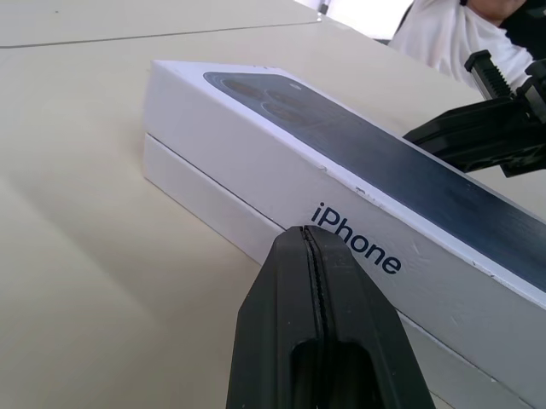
The camera is separated from the white box @ column 205, row 197 by 12.2 cm.
The camera depth at the surface at column 295, row 145 is 9.7 cm.
Seen from the camera, of the surface at column 225, row 157 and the surface at column 340, row 313 the further one is the surface at column 225, row 157.
Comparing how far the surface at column 242, row 312 and the surface at column 56, row 250 are from the camera, the farther is the surface at column 56, row 250.
